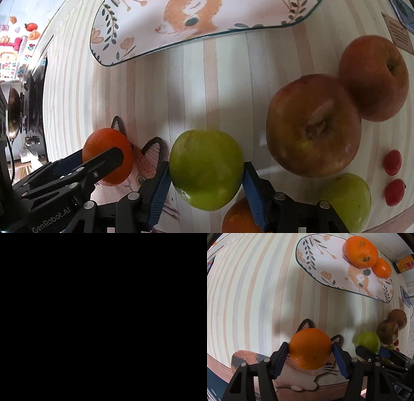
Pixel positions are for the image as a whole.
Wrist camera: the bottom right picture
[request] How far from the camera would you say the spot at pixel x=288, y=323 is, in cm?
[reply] 14.3 cm
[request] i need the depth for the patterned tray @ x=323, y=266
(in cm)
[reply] 14.4 cm
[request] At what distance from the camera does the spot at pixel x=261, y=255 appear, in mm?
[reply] 135 mm
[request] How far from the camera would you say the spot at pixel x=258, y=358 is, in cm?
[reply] 13.3 cm
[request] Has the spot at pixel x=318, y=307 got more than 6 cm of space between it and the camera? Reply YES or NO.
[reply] YES
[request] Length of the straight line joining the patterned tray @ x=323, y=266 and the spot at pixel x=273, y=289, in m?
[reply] 0.105 m
